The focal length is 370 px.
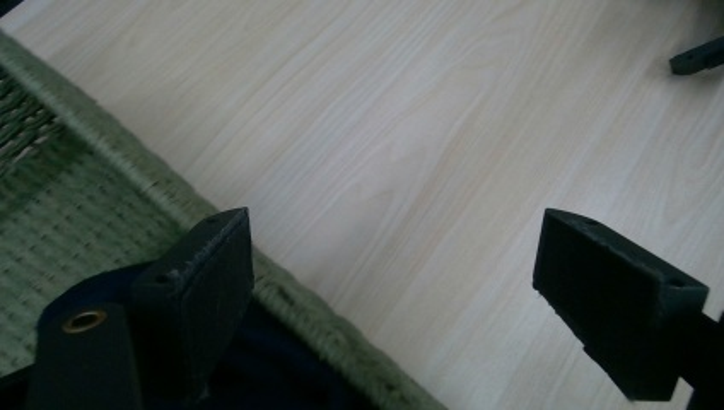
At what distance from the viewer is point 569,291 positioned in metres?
0.085

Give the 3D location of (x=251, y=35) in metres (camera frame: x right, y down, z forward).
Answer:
(-0.093, -0.144, 0.312)

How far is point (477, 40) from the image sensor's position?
0.307m

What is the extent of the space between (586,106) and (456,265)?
166 mm

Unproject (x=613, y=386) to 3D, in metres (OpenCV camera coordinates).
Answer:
(0.155, 0.112, 0.227)

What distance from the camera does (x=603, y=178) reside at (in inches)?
10.56

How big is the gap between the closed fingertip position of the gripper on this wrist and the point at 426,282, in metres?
0.144

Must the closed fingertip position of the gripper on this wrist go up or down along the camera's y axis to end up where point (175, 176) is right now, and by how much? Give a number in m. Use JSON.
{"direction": "up", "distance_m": 0.027}

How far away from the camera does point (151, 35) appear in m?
0.315

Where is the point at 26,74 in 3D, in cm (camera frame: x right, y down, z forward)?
(-14.0, -5.5, 15.4)

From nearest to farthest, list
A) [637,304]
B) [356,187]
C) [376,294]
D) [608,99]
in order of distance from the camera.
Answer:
[637,304]
[376,294]
[356,187]
[608,99]

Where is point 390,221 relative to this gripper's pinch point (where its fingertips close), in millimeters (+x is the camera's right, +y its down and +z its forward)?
(10, 4, 146)

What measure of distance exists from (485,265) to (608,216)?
3.81 inches

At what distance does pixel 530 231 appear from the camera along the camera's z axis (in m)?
0.256

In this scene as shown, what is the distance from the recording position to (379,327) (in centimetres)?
23.9

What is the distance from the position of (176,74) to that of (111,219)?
5.02 inches

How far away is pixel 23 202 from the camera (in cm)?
26.1

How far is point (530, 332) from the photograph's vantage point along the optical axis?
0.237 m

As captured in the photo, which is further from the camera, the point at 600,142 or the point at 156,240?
the point at 600,142

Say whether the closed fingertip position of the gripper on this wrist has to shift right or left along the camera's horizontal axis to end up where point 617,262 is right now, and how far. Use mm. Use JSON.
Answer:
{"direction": "right", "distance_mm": 40}

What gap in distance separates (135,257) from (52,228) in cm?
6.6

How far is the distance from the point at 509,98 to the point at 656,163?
0.381 ft

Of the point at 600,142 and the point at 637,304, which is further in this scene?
the point at 600,142

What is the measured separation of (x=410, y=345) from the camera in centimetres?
23.5

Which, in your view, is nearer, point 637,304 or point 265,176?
point 637,304

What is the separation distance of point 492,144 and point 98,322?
0.874ft

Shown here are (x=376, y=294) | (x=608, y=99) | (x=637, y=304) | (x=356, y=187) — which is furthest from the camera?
(x=608, y=99)
